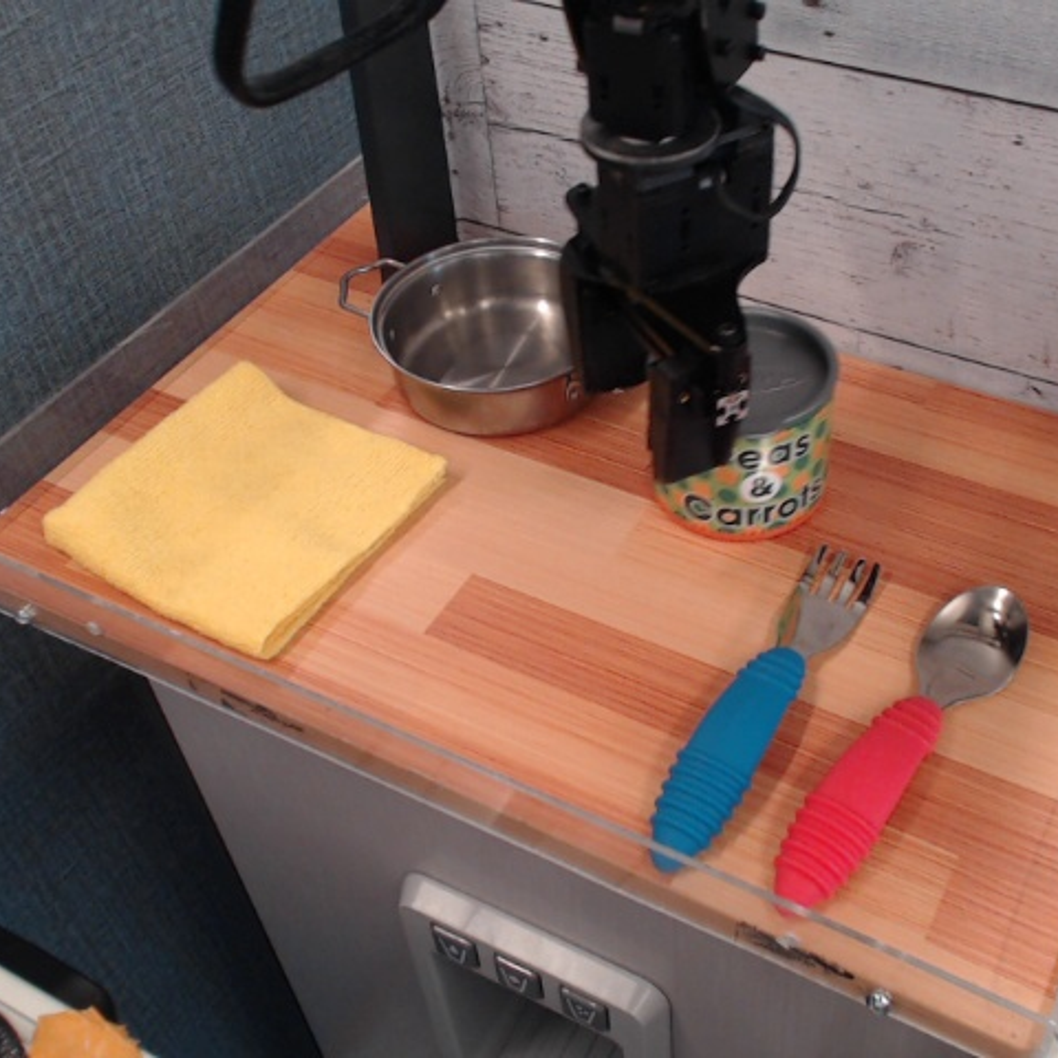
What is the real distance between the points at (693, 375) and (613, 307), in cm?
6.0
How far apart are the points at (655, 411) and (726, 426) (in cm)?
2.7
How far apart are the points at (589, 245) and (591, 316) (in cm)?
2.4
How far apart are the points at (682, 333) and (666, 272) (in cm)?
2.2
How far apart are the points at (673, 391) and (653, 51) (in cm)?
9.4
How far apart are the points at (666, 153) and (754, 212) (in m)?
0.044
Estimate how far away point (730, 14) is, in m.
0.354
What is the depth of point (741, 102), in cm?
39.0
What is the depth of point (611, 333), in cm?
45.6
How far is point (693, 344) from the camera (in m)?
0.394
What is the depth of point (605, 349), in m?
0.459
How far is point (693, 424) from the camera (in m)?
0.403
